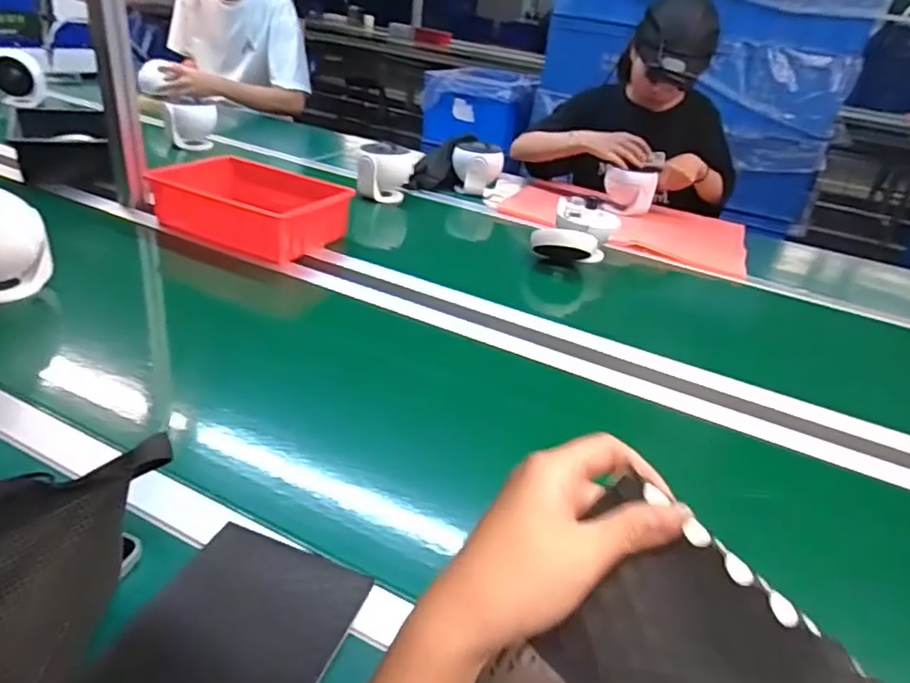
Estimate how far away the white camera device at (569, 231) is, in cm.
111.8
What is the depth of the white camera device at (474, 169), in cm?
142.1
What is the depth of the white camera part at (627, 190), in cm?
137.7
